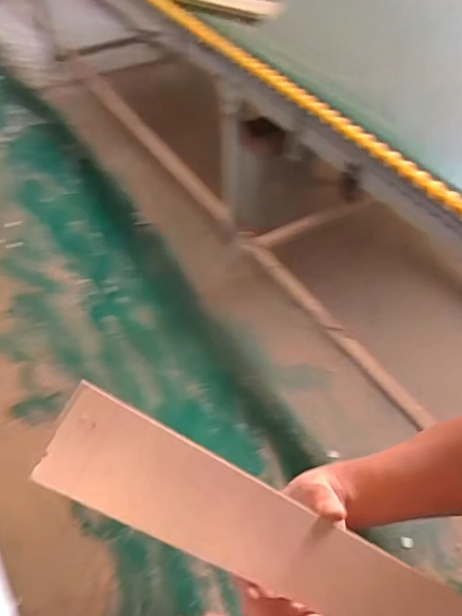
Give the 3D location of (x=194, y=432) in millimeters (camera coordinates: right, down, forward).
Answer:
(-111, 381, 1487)

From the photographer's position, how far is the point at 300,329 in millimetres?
1727

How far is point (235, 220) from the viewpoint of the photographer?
1.673 meters

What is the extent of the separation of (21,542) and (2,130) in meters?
2.080

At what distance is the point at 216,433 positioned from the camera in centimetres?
149.9

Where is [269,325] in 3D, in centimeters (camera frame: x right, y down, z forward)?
(13.4, 6.4, 173.4)

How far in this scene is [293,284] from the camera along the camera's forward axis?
1635mm

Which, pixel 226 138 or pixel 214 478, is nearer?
pixel 214 478

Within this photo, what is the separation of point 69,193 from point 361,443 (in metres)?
1.538

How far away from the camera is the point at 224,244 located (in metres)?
1.747

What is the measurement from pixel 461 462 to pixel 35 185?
2125 mm

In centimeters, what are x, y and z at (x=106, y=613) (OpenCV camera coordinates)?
(-32.0, 78.6, 122.4)

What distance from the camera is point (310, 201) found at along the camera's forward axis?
70.64 inches

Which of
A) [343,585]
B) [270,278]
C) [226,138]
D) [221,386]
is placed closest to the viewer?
[343,585]

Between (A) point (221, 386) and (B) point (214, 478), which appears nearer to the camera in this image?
(B) point (214, 478)

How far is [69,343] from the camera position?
171.9cm

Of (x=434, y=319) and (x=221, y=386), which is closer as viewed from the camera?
(x=221, y=386)

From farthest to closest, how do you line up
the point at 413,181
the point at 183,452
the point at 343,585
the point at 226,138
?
1. the point at 226,138
2. the point at 413,181
3. the point at 343,585
4. the point at 183,452

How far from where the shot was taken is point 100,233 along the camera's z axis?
2.010m

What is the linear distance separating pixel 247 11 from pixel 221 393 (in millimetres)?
1170

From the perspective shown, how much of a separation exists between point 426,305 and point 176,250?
98.9 cm

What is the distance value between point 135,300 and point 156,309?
114 mm

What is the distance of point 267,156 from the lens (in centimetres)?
151.8
